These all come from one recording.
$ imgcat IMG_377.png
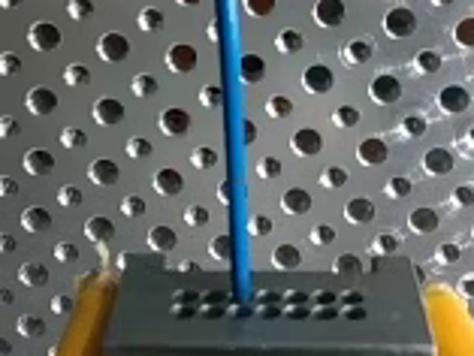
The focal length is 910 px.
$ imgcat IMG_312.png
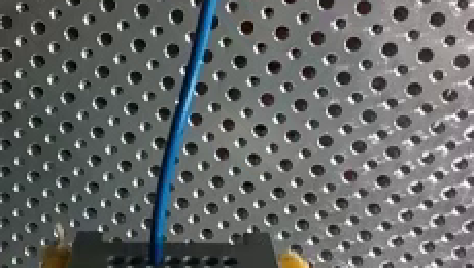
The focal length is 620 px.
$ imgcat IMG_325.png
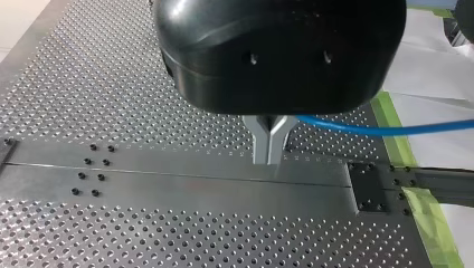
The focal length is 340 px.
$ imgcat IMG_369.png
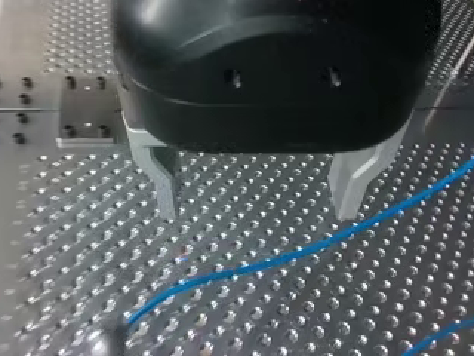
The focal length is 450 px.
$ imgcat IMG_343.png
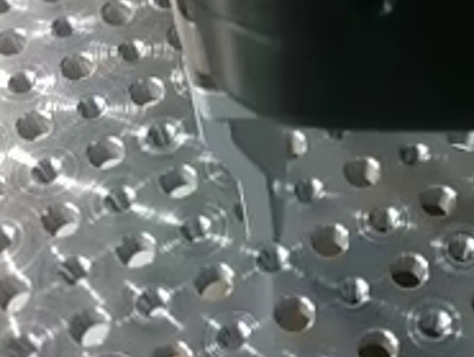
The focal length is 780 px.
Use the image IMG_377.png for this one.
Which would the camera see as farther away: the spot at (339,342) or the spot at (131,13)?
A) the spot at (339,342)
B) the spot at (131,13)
B) the spot at (131,13)
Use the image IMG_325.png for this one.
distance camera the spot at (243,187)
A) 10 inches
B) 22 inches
B) 22 inches
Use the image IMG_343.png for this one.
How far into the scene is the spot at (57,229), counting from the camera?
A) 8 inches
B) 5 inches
A) 8 inches
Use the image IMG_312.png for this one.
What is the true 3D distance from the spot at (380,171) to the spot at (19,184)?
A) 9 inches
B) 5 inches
A) 9 inches
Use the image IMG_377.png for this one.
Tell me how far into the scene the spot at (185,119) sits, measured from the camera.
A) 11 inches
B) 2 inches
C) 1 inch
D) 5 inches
A) 11 inches
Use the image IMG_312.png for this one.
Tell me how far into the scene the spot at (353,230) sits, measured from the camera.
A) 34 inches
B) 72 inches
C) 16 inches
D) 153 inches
C) 16 inches
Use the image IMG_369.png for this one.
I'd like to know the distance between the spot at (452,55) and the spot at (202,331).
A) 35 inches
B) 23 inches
B) 23 inches
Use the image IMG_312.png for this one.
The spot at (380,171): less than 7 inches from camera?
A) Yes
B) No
B) No
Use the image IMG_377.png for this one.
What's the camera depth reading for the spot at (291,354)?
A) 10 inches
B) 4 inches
B) 4 inches
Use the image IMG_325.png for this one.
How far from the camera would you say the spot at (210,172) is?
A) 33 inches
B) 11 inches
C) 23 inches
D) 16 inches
C) 23 inches
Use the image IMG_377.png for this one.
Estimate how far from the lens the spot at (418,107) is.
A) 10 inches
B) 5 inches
A) 10 inches
